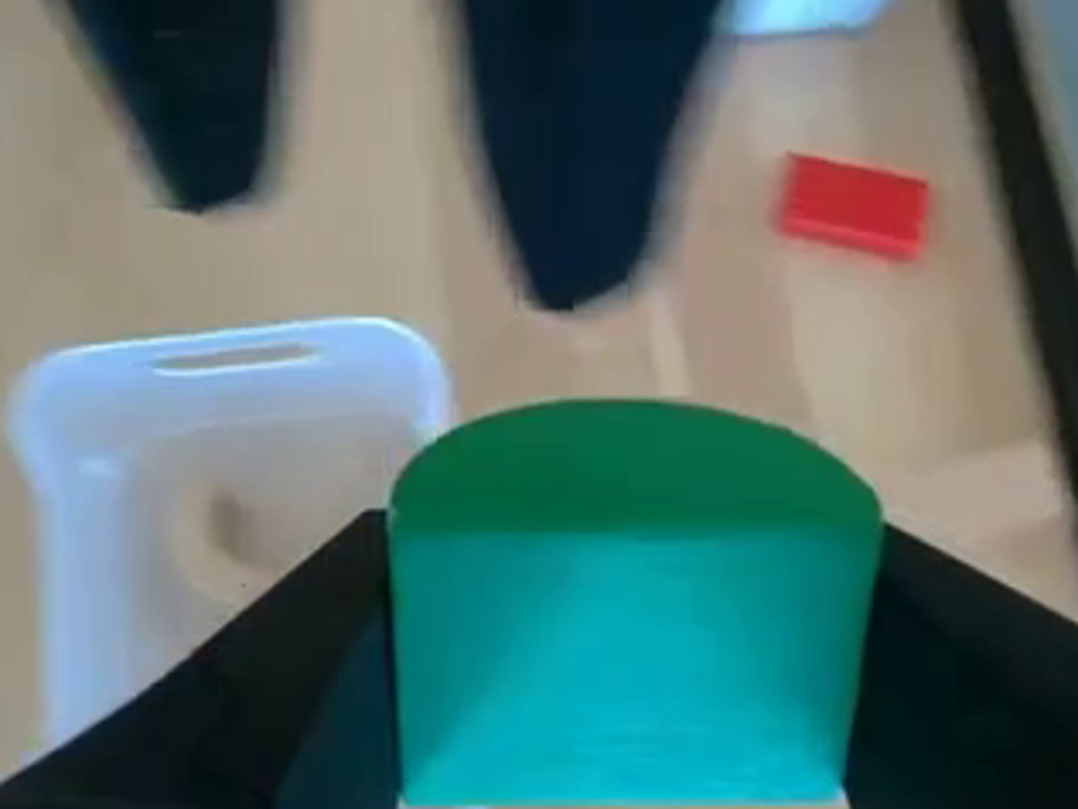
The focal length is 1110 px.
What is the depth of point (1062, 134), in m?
0.467
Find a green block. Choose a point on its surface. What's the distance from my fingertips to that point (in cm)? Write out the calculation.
Where the fingertips would meet: pixel (623, 563), depth ≈ 10.9 cm
Green block: pixel (619, 605), depth ≈ 9.1 cm
Forward = object depth - fingertip depth = 9.1 - 10.9 = -1.8 cm
Right of the fingertips ≈ -0.2 cm
Down from the fingertips ≈ 0.0 cm
Distance = sqrt(forward^2 + right^2 + down^2) = sqrt((-1.8)^2 + (-0.2)^2 + 0.0^2) = 1.8 cm
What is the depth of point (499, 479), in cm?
9.4
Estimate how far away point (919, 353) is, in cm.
45.5
